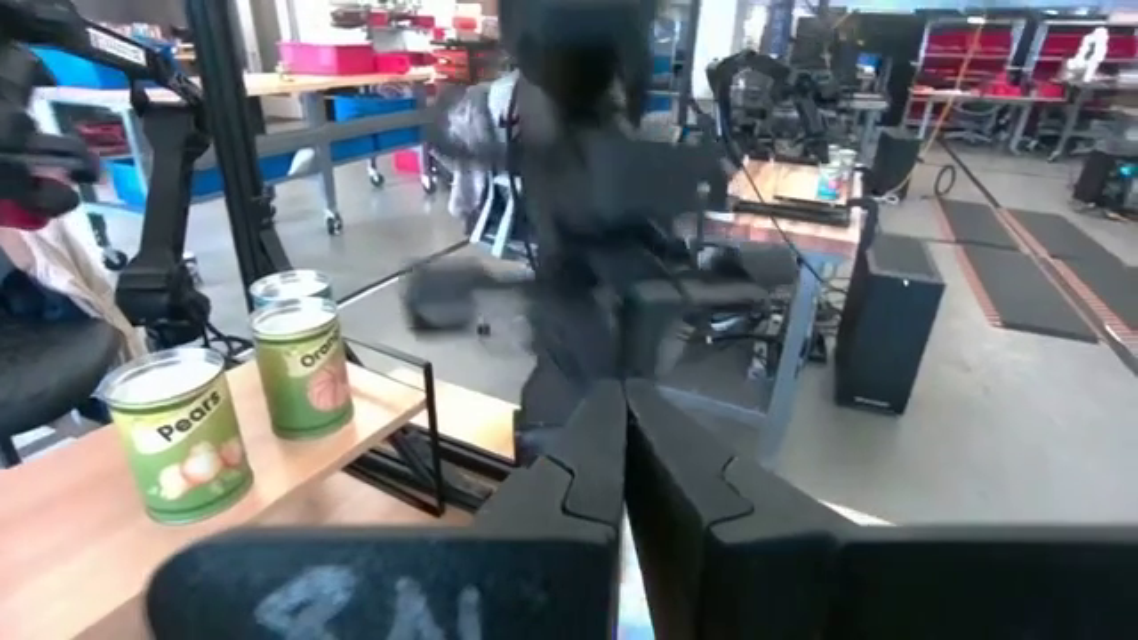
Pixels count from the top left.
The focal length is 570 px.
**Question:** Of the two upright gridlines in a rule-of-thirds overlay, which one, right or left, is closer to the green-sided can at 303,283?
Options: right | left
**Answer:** left

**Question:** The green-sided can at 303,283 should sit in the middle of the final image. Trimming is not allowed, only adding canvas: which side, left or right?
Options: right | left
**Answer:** left

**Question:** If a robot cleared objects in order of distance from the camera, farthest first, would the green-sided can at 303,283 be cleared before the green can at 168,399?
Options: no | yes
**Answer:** yes

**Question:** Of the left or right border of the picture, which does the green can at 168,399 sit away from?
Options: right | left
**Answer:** right

